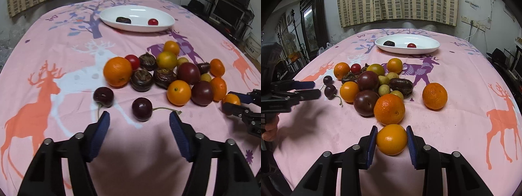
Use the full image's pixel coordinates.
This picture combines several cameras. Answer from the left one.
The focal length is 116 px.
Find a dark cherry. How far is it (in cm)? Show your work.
Location: (142, 109)
Opposite edges: (137, 98), (148, 120)
Span in pixels = √((148 − 137)² + (120 − 98)²) = 25 px
Physical span ≈ 3.1 cm
Depth = focal length × physical span / span in pixels = 116 × 3.1 / 25 = 14.4 cm
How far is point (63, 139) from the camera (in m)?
0.117
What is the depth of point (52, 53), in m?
0.214
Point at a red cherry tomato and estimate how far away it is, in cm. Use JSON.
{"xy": [152, 21], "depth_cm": 30.6}
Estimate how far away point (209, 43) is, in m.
0.337
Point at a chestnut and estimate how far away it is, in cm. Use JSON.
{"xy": [123, 19], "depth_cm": 29.3}
